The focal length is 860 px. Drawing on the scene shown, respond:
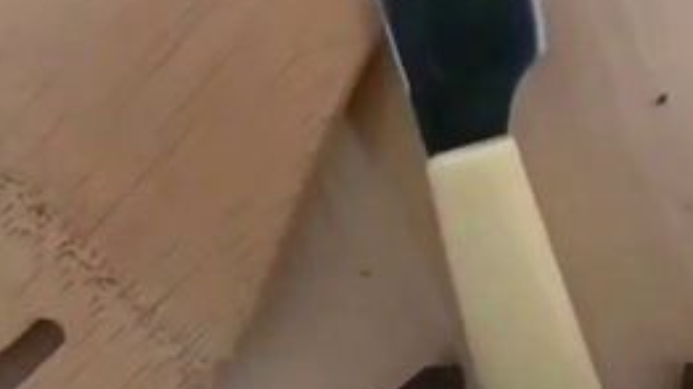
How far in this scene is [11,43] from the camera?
8.2 centimetres

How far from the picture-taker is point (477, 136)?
0.078m

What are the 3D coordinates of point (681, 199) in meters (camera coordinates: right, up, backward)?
(0.033, 0.000, -0.081)

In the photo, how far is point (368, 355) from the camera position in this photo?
0.286 feet

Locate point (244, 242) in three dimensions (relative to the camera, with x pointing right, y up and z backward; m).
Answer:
(-0.009, -0.005, -0.084)

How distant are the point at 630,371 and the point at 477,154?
2.8 centimetres

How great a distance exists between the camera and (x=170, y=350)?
9.1 cm

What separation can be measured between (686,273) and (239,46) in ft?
0.158

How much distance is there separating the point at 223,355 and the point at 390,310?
0.018 m

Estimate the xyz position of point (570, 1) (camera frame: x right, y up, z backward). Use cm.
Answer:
(2.0, 1.7, -7.6)

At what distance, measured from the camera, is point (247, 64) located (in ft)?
0.260

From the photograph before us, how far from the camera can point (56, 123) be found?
0.271 feet

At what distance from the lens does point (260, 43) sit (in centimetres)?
7.9

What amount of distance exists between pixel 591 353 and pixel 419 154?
0.026 m

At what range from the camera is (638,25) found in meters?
0.077

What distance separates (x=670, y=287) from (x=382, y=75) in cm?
3.6

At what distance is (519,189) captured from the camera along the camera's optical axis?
0.078 meters
